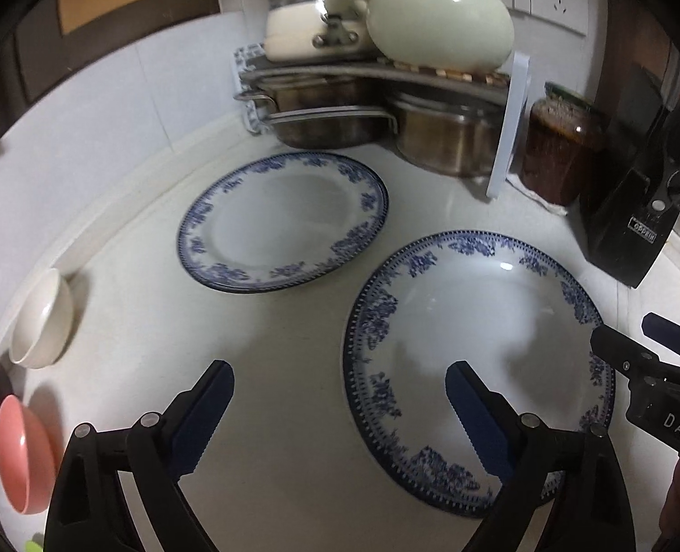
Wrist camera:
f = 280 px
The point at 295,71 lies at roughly 271 mm from the camera.
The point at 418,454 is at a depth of 125 mm.
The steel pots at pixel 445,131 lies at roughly 255 mm from the camera.
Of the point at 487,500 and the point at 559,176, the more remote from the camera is the point at 559,176.
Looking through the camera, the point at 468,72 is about 190 mm away.
